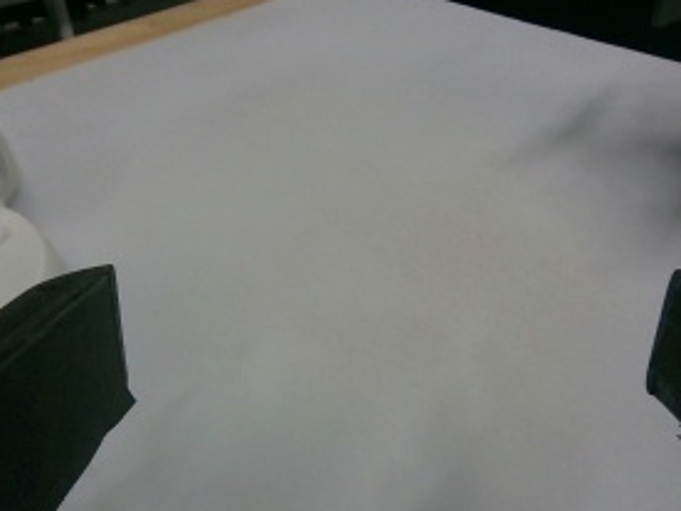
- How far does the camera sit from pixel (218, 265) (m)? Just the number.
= 0.259
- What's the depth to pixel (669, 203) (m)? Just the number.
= 0.322
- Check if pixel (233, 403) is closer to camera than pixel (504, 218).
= Yes.
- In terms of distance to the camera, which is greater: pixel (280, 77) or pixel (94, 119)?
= pixel (280, 77)
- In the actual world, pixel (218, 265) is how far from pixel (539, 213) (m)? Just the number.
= 0.181
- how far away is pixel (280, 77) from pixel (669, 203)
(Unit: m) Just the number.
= 0.283
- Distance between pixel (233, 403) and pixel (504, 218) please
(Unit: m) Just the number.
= 0.182
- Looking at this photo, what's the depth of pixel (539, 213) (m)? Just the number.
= 0.307
